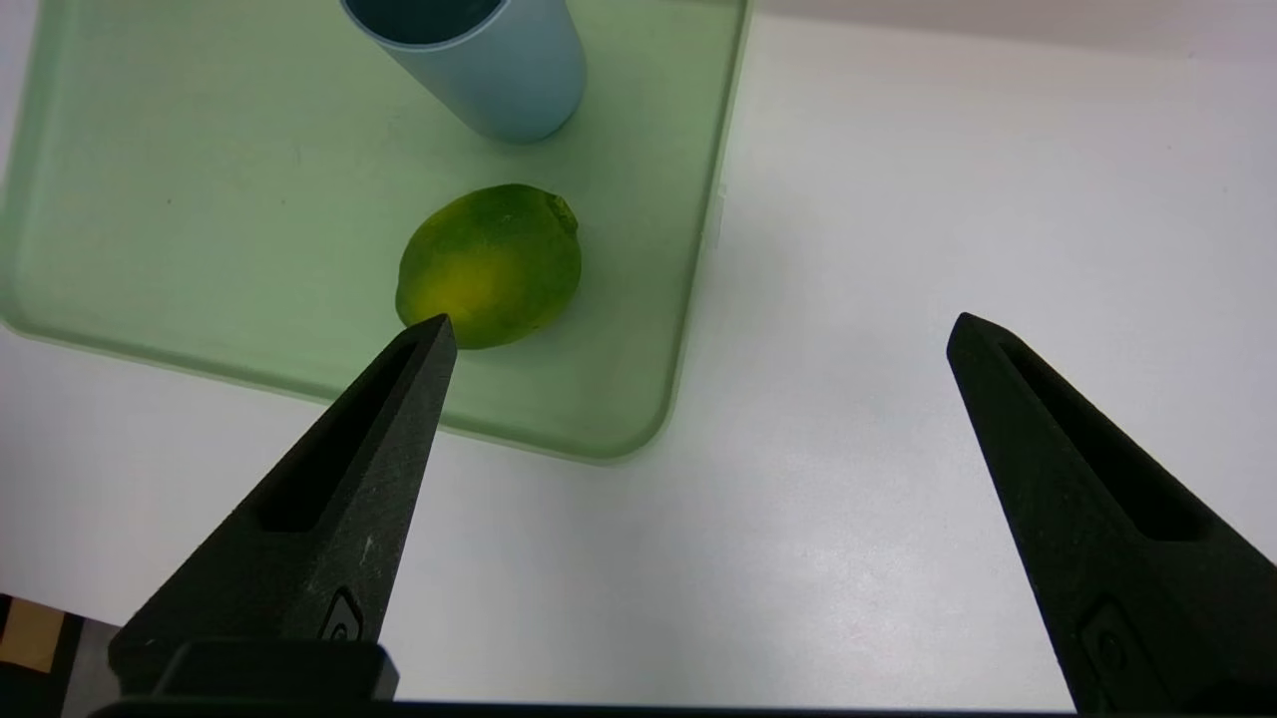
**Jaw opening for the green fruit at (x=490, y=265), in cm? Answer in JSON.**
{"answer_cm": 7.5}

